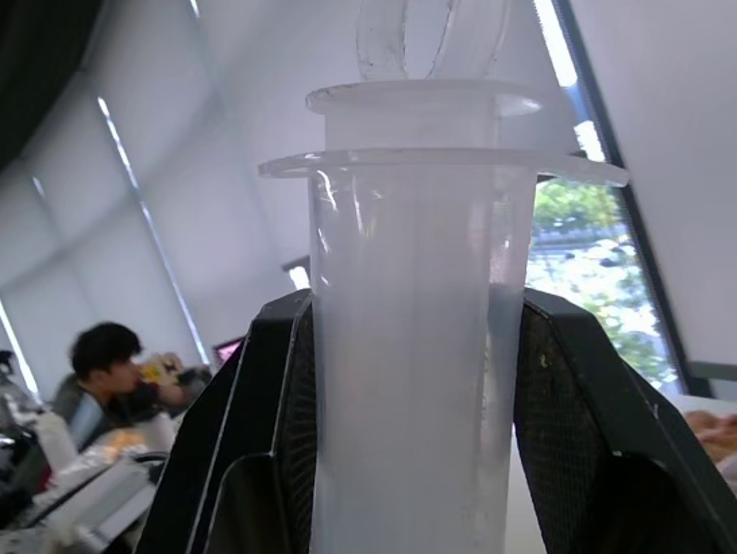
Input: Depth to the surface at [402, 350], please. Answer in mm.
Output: About 81 millimetres.
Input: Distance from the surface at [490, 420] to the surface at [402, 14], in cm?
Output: About 6.8 centimetres.
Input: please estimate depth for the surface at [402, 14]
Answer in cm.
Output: About 8.8 centimetres.
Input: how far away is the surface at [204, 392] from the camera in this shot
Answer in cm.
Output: About 6.9 centimetres.
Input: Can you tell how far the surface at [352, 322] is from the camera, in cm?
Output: About 8.3 centimetres.
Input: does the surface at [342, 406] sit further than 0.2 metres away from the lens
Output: No.
